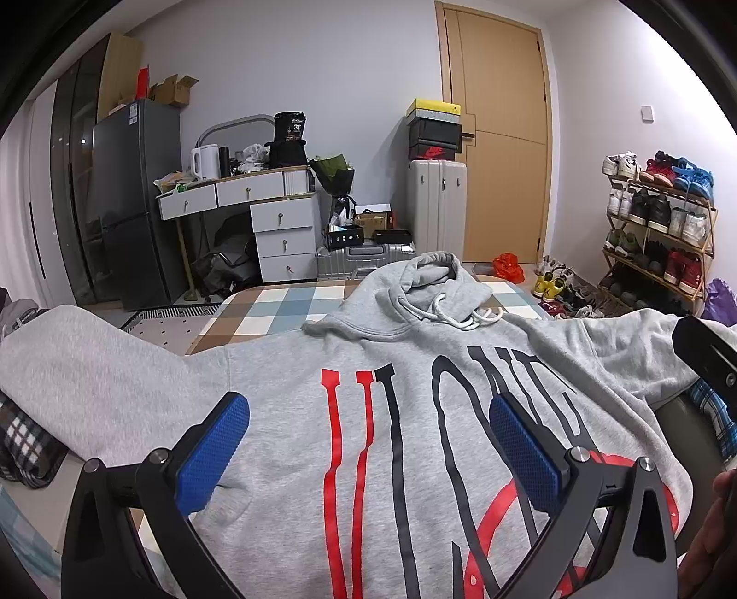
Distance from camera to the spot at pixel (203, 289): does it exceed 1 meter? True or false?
true
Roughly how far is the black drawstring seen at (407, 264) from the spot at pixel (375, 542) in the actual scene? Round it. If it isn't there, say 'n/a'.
n/a
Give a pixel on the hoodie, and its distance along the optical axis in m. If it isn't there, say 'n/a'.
(368, 414), 0.29 meters
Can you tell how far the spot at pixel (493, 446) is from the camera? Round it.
0.24 meters
